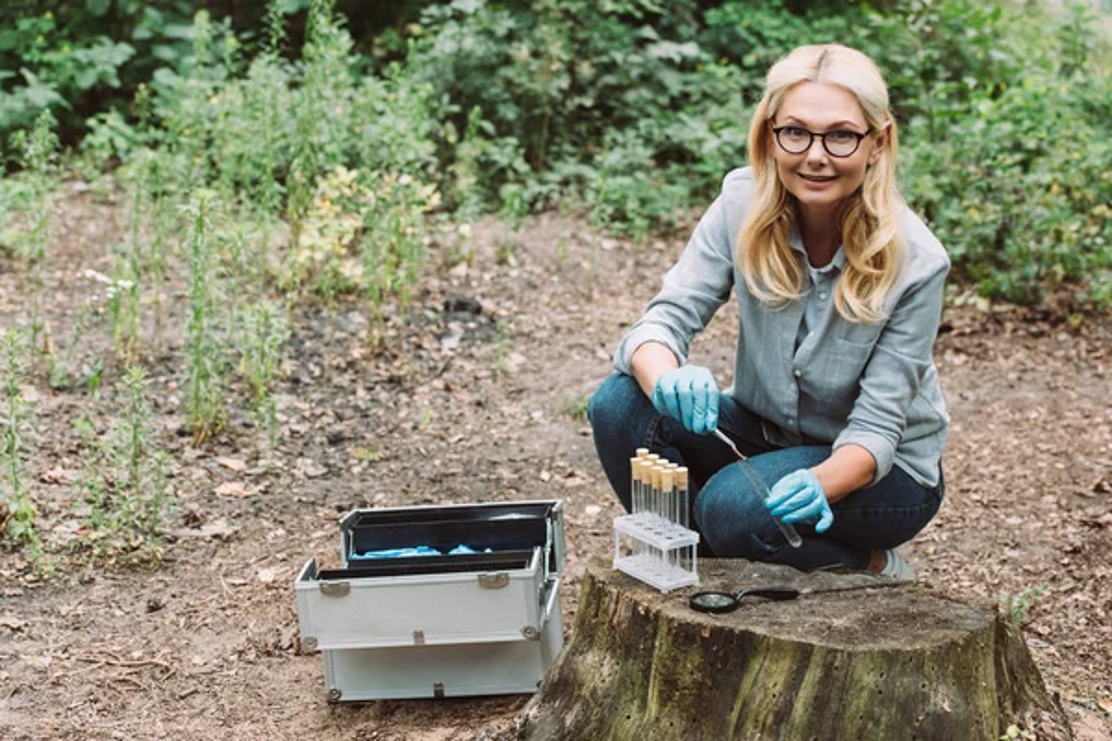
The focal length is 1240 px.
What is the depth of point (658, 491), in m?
2.510
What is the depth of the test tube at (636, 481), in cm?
255.7
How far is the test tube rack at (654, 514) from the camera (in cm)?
241.2
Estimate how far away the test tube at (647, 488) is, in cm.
249.2
